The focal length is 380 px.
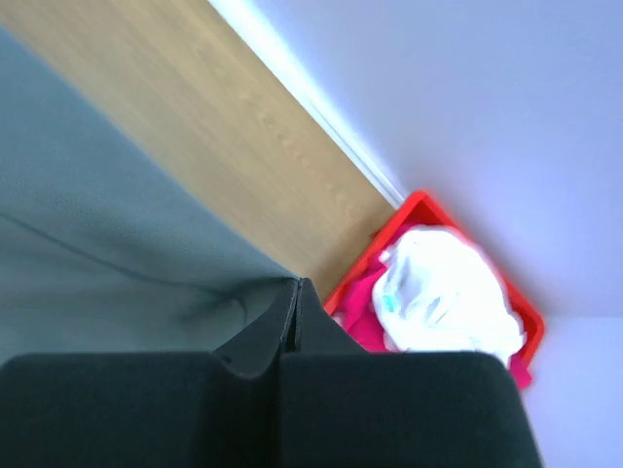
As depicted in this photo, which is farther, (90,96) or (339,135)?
(339,135)

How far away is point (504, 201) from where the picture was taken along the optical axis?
0.487 m

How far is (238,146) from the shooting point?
52.2cm

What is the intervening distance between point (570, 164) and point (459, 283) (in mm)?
181

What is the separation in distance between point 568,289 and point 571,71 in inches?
12.04

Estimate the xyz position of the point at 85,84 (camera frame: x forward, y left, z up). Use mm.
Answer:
(464, 281, 186)

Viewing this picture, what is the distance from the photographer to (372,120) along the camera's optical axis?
54.5 centimetres

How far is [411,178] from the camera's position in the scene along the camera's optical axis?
575 millimetres

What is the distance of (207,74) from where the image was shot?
52.4 centimetres

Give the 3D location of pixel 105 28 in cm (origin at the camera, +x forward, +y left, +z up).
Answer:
(48.4, 26.7, 26.5)

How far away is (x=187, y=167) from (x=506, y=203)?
0.412m

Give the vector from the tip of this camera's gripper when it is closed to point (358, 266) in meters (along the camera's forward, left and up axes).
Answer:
(0.323, -0.061, -0.018)

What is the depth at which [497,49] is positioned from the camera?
365 millimetres

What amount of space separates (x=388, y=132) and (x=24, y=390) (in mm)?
548

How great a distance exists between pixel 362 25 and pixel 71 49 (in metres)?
0.357

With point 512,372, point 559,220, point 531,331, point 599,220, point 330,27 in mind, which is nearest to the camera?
point 599,220

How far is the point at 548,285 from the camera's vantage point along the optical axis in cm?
53.6

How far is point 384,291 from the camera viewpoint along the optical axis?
0.439 m

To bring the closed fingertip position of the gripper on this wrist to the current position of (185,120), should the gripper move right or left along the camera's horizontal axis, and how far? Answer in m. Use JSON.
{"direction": "left", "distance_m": 0.164}

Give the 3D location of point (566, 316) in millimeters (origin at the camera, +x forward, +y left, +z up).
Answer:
(555, -370, -118)

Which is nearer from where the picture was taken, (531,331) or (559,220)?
(559,220)

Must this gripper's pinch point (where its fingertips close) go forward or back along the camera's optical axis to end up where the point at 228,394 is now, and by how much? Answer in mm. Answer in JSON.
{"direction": "back", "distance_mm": 105}

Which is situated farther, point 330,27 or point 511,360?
point 511,360

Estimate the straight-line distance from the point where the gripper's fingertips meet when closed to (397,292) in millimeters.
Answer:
318

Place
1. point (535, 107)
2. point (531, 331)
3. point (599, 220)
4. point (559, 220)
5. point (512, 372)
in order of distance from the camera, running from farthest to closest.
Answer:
point (531, 331), point (512, 372), point (559, 220), point (599, 220), point (535, 107)

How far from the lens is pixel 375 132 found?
558 mm

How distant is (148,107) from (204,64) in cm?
10.2
